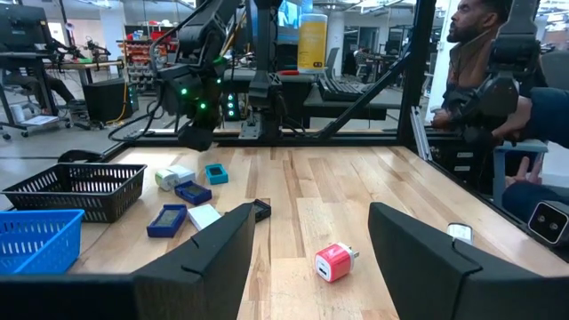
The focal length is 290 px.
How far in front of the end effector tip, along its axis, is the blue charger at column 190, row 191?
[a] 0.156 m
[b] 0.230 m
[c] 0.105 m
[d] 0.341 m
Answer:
[d]
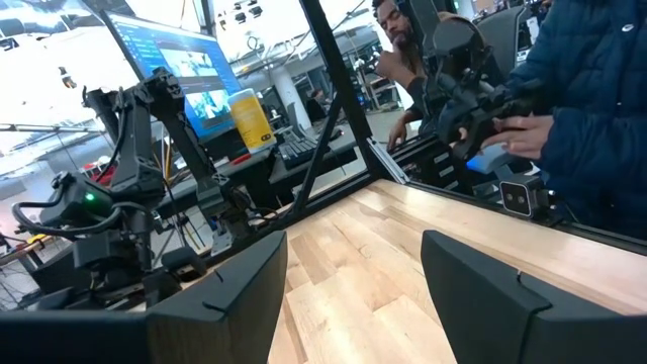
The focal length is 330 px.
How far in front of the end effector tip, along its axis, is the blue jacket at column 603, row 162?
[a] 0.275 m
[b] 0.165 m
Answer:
[a]
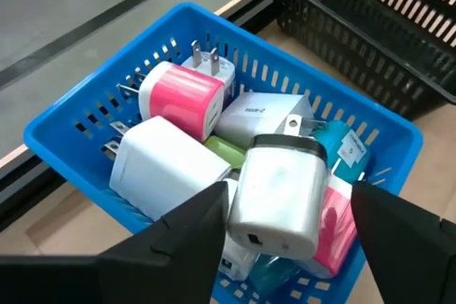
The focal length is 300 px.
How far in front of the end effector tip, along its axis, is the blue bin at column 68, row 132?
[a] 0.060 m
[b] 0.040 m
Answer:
[b]
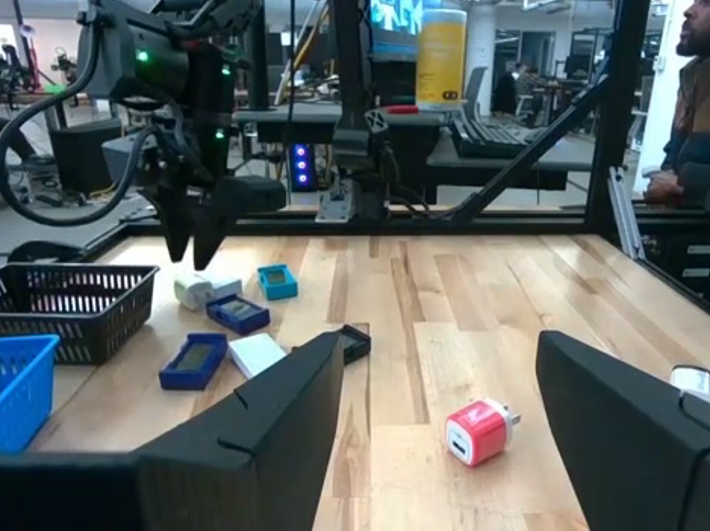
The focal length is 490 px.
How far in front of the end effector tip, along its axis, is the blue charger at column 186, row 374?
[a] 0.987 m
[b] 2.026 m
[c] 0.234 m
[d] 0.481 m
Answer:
[c]
